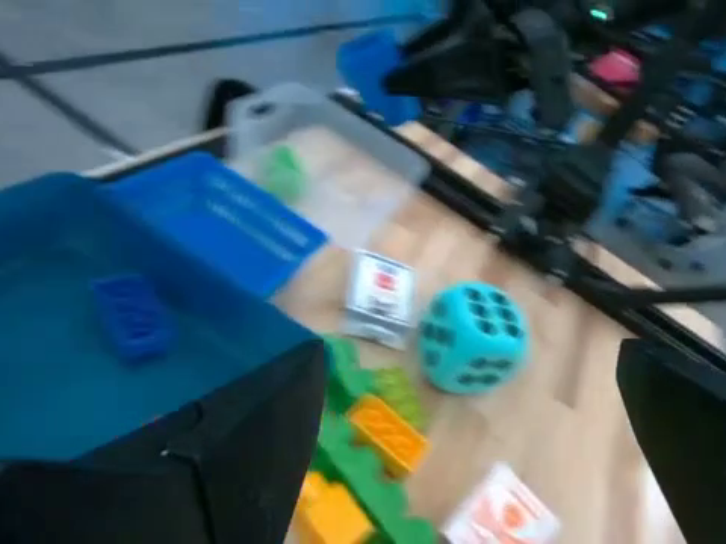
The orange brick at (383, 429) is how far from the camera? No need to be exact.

I'd say 39 cm.

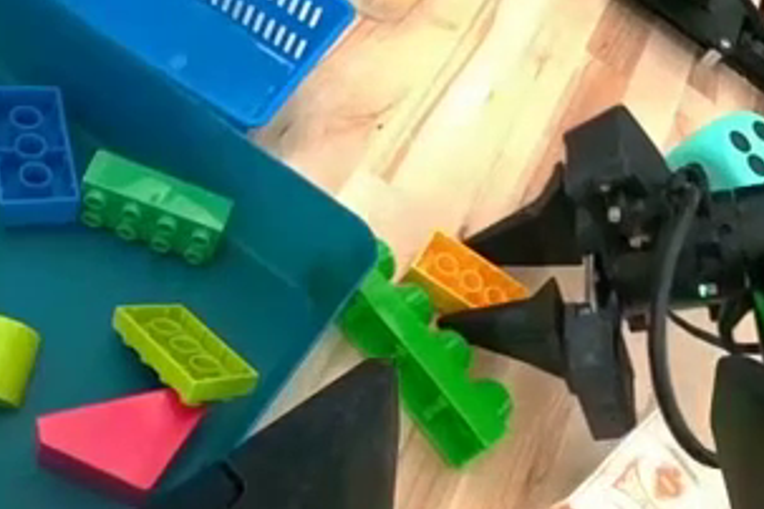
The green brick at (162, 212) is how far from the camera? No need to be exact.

I'd say 37 cm.

